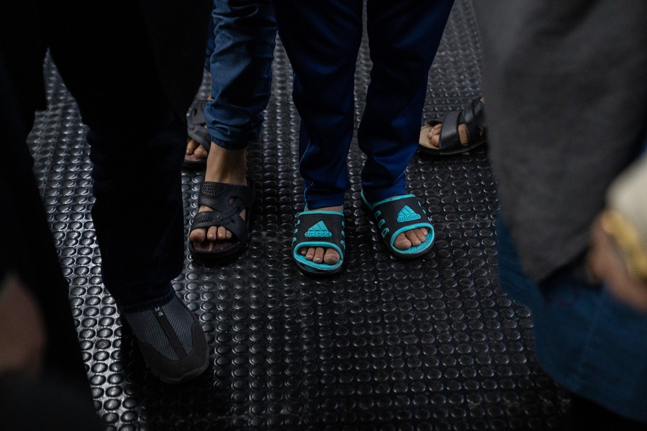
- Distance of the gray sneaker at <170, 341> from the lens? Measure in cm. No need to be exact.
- ~142 centimeters
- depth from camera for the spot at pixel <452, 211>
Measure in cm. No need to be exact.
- ~170 centimeters
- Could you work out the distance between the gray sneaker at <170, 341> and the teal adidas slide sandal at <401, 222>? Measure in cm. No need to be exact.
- ~47 centimeters
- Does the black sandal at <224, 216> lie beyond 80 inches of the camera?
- no
